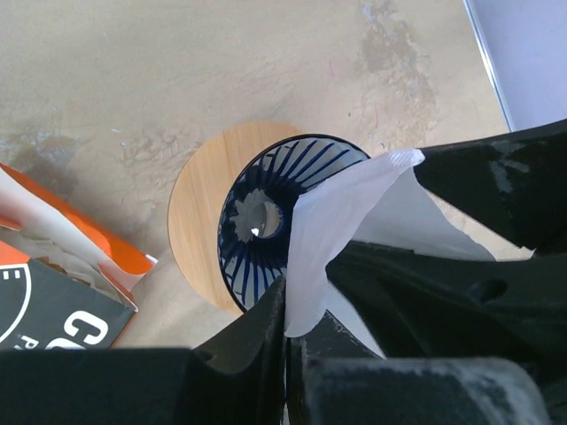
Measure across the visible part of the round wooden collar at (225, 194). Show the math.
Physical size ≈ 10.1 cm
Edge pixels: (194, 289), (250, 122)
Size in pixels = √((250 - 194)² + (289 - 122)²) = 176 px
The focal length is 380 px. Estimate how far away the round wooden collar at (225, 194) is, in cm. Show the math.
Distance from the camera = focal length · physical size / size in pixels = 380 · 10.1 / 176 = 21.8 cm
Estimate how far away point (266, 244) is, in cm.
24.1
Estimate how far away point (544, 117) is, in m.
0.54
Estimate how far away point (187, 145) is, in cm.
34.2
